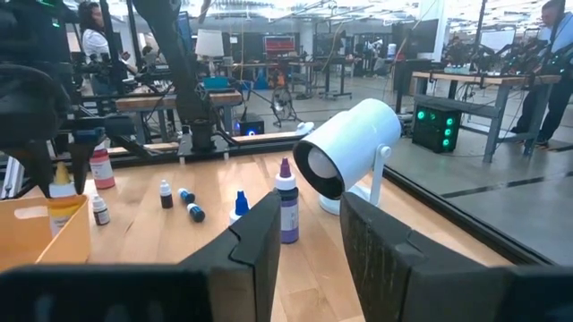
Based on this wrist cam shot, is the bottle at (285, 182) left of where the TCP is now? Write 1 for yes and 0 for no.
1

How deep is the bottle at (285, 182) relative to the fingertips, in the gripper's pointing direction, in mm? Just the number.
245

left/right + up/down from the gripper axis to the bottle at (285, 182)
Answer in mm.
15 to the left and 101 down

